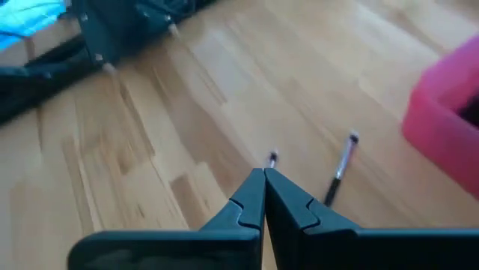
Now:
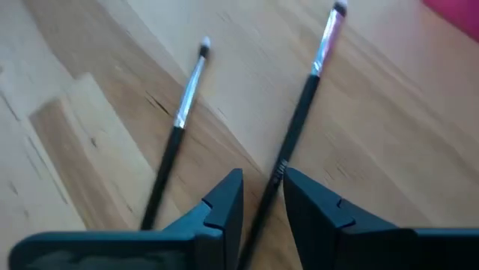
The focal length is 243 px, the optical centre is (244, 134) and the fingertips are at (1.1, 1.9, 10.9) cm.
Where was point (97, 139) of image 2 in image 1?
[208, 200]
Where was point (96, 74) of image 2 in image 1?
[208, 162]
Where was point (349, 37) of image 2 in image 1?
[361, 157]
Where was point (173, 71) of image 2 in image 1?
[255, 165]
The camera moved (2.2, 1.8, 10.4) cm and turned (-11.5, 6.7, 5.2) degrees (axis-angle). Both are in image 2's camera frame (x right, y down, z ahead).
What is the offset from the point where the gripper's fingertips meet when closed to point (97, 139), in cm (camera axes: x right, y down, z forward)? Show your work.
Match in image 1: (208, 200)
Lens distortion: small
Corrected for the turn = (208, 200) rotated by (11.5, -6.7, -5.2) degrees = (184, 155)
Shift in x = 184 - 97 = 87 px
Pixels from centre = 184 - 244 = -60 px
Depth = (focal length × move right - pixels from centre × move ahead) / shift = (243 × 2.2 - (-60) × 10.4) / 87 = (534.6 - (-624)) / 87 = 1158.6 / 87 = 13.3 cm
Right of the camera = (x - centre x) × depth / focal length = (97 - 244) × 13.3 / 243 = -8.0 cm
Down from the camera = (y - centre y) × depth / focal length = (139 - 134) × 13.3 / 243 = 0.3 cm
From the fingertips = (right, down, depth) - fingertips = (-8.0, 0.3, 13.3) - (1.1, 1.9, 10.9) = (-9.1, -1.6, 2.4) cm
Between the fingers? no
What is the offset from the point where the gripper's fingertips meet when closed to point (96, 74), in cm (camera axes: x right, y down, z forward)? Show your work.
Match in image 1: (208, 162)
Lens distortion: small
Corrected for the turn = (208, 162) rotated by (11.5, -6.7, -5.2) degrees = (179, 118)
Shift in x = 179 - 96 = 83 px
Pixels from centre = 179 - 244 = -65 px
Depth = (focal length × move right - pixels from centre × move ahead) / shift = (243 × 2.2 - (-65) × 10.4) / 83 = (534.6 - (-676)) / 83 = 1210.6 / 83 = 14.6 cm
Right of the camera = (x - centre x) × depth / focal length = (96 - 244) × 14.6 / 243 = -8.9 cm
Down from the camera = (y - centre y) × depth / focal length = (74 - 134) × 14.6 / 243 = -3.6 cm
From the fingertips = (right, down, depth) - fingertips = (-8.9, -3.6, 14.6) - (1.1, 1.9, 10.9) = (-10.0, -5.5, 3.7) cm
Between the fingers? no
